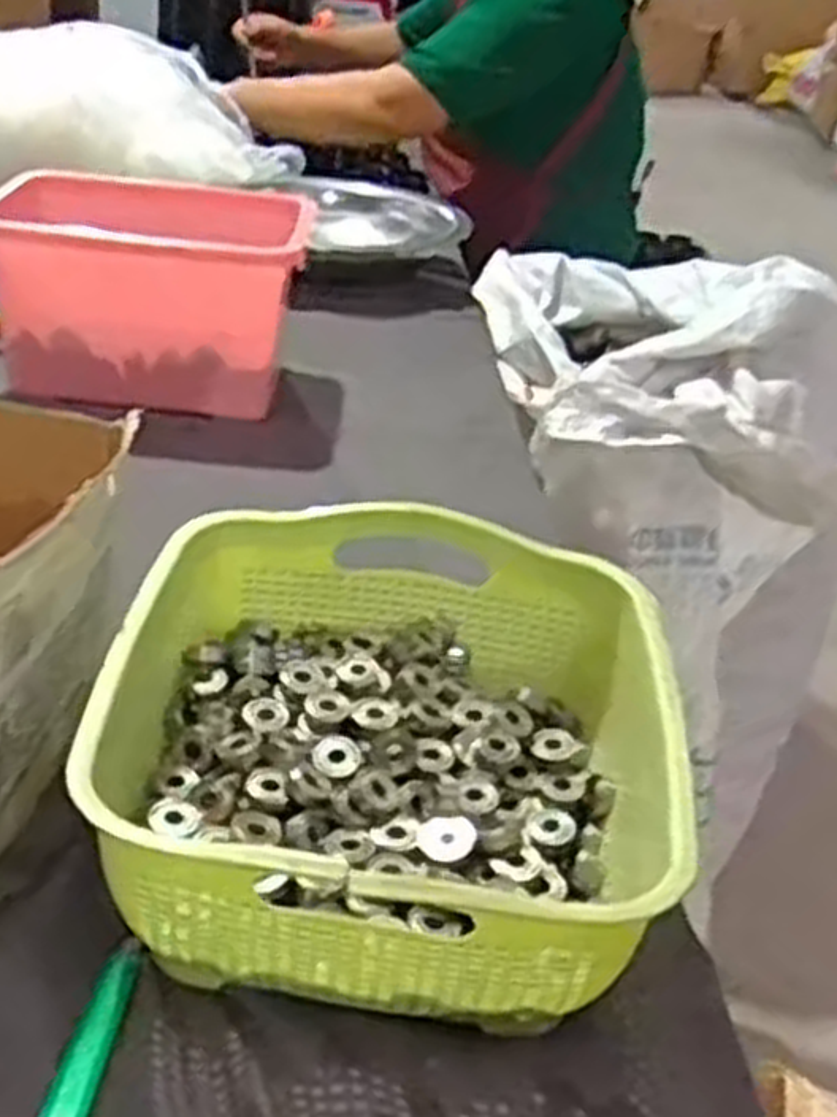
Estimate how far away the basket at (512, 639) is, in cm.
55.7
